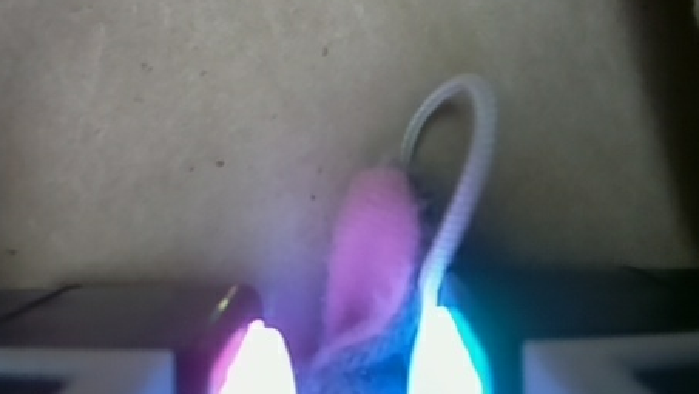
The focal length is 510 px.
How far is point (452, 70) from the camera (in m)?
0.07
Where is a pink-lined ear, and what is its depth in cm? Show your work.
Position in the image: (377, 230)
Opposite edges: (359, 340), (387, 169)
Span in the image = sqrt((387 - 359)**2 + (340 - 169)**2) = 173 px
Actual span ~ 2.3 cm
Depth = focal length * actual span / span in the image = 510 * 2.3 / 173 = 6.8 cm
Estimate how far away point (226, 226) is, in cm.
7.0
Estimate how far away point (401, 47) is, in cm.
7.0
